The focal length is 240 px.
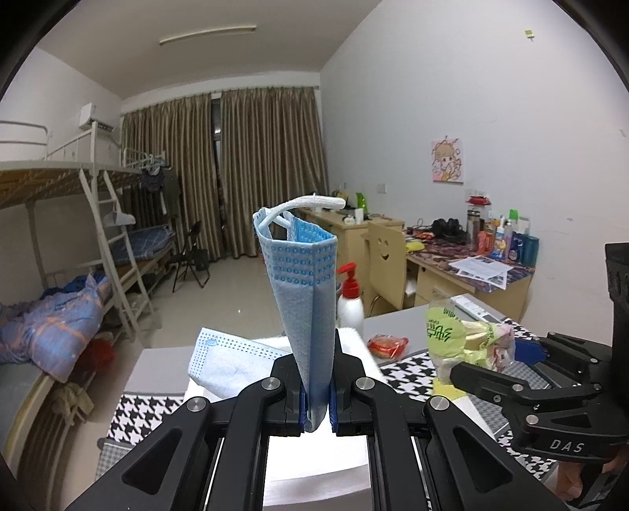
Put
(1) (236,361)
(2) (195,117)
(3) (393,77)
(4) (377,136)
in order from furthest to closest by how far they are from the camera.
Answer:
(2) (195,117)
(4) (377,136)
(3) (393,77)
(1) (236,361)

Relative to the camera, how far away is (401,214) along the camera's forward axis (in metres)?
2.004

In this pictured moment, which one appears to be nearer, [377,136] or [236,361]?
[236,361]

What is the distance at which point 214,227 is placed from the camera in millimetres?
3461

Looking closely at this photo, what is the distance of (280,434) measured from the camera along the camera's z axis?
66mm

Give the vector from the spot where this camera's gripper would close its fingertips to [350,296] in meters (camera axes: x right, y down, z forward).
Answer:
(0.052, 0.000, 0.234)

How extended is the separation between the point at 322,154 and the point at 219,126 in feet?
5.736

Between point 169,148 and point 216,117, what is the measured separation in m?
0.880

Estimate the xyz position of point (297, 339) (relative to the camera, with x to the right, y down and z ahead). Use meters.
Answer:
(-0.005, 0.019, 0.066)

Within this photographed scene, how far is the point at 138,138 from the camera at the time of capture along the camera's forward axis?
2608 mm

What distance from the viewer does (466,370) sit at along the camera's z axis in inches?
4.53

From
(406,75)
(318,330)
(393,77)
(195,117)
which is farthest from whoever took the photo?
(195,117)

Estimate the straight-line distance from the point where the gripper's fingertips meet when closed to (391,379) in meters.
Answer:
0.322

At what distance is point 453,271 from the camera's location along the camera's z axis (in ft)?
2.752

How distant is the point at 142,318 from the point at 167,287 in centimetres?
79.9

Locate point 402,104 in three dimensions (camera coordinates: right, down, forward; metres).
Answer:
(0.723, -1.427, 1.577)

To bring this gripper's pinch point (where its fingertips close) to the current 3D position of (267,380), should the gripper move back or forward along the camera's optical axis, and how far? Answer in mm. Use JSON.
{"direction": "back", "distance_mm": 51}

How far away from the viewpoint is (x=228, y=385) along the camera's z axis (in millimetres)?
111

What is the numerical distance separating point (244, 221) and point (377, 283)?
2743mm

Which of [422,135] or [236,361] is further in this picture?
[422,135]

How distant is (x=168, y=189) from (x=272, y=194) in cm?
159.7

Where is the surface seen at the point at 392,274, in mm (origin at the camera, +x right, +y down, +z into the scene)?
(400, 6, 1240)

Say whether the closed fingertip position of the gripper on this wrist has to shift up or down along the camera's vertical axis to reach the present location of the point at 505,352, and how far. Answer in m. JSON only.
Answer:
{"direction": "down", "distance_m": 0.023}

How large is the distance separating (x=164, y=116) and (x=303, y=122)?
7.478ft

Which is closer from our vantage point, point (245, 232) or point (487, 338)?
point (487, 338)

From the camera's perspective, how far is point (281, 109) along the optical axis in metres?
3.137

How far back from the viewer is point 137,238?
265.5 cm
